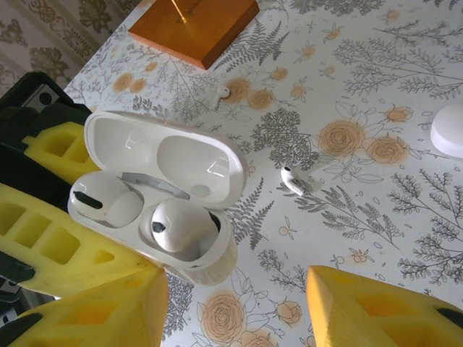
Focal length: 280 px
1. Please work out how wide the earbud located at column 100, row 196 is. Report lengths in centimetres. Number only.
1.5
2. How far is it from the earbud located at column 100, row 196 over to the charging case located at column 201, row 163 in centimetres? Number only.
3.3
3. How long is the earbud located at column 100, row 196 please in centimetres? Number only.
2.2
4. Estimate the camera's range to the charging case located at column 201, row 163. Report lengths in centimetres. Number only.
8.3
5. At what distance from the camera does the earbud located at column 100, row 196 appear in centimetres? Number only.
8.5
